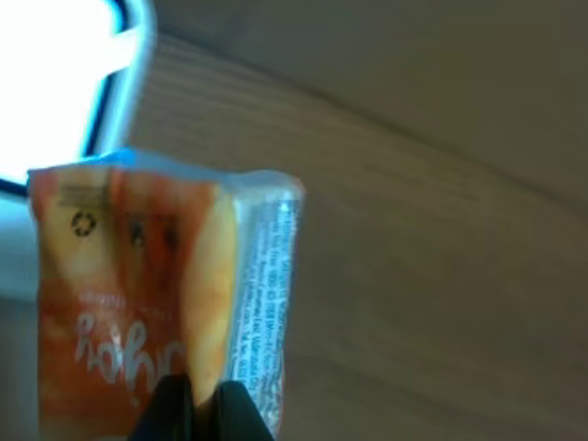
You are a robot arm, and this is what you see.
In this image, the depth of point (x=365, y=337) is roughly 327 mm.
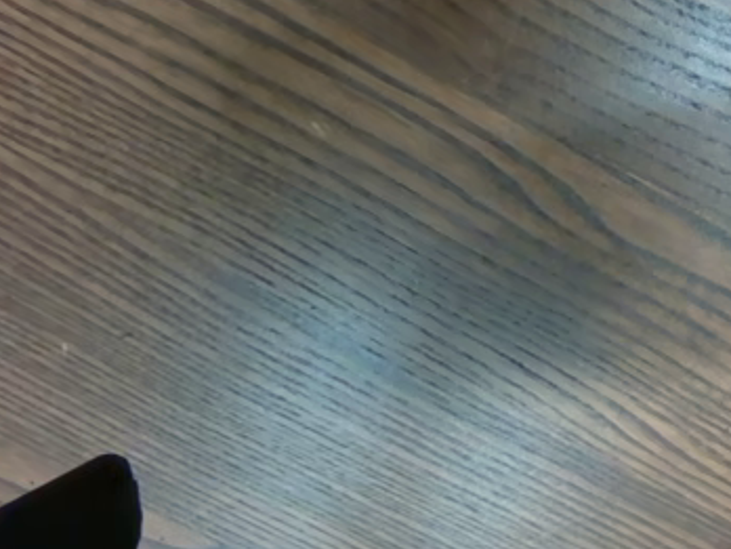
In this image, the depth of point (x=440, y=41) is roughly 152 mm.
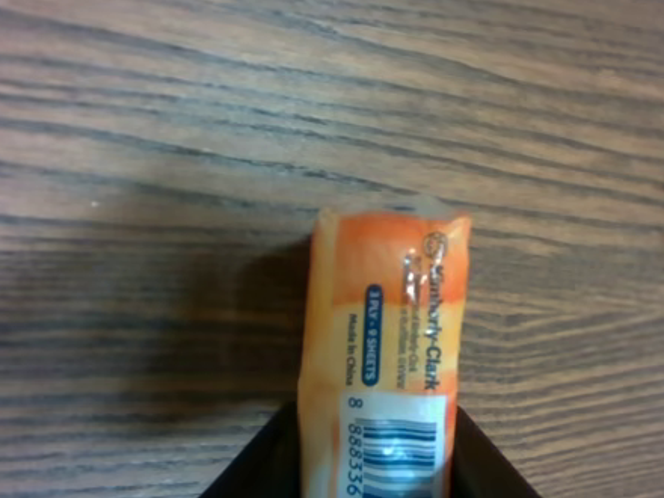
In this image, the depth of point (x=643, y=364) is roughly 145 mm.
